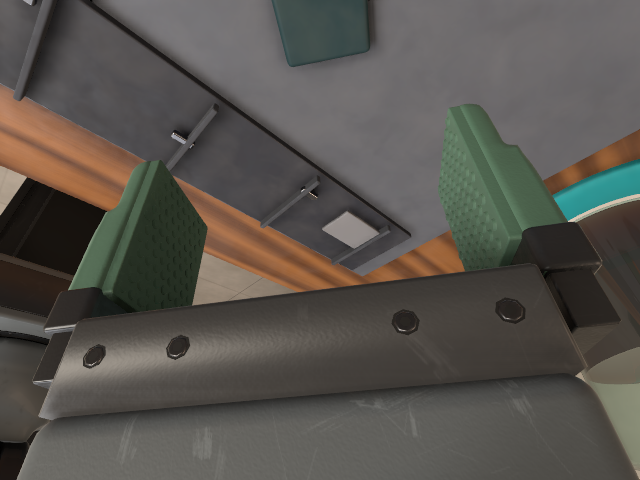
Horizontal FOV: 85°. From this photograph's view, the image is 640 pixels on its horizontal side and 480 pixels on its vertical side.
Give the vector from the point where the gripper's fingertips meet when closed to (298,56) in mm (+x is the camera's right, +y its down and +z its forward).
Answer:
(-15, -137, 179)

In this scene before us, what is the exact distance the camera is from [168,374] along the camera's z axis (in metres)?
0.065

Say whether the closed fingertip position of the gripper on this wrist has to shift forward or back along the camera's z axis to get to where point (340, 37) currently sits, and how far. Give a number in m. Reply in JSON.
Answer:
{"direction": "forward", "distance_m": 0.168}

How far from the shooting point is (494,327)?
2.33 inches

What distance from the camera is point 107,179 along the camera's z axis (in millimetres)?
437

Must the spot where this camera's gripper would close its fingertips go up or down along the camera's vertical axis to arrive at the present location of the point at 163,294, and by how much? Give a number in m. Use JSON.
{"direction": "down", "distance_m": 0.040}

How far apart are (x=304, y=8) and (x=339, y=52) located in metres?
0.045

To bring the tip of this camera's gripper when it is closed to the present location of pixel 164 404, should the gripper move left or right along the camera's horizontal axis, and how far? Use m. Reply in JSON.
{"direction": "left", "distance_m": 0.023}

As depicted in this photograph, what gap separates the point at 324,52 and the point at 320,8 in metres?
0.034

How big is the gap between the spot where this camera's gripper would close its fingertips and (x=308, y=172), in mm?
291

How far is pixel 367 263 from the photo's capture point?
588 mm

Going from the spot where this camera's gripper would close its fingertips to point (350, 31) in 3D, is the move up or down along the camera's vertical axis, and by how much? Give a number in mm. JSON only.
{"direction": "up", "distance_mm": 151}

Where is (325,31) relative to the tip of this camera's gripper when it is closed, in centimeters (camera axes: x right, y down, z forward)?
(0.9, -15.0, 16.3)

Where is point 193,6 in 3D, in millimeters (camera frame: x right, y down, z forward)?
(-102, -188, 284)

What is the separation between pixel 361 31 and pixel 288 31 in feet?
0.200

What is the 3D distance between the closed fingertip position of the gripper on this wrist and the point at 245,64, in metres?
0.245

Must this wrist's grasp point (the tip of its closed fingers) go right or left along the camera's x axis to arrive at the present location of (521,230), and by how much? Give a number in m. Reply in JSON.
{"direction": "right", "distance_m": 0.049}

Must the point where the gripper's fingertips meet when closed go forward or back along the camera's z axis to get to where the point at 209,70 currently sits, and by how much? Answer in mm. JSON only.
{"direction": "forward", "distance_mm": 195}

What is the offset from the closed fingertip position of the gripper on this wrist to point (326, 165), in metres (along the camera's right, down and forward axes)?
(0.012, -0.065, 0.289)

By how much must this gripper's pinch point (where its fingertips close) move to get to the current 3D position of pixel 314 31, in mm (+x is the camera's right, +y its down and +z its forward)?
(-1, -150, 163)
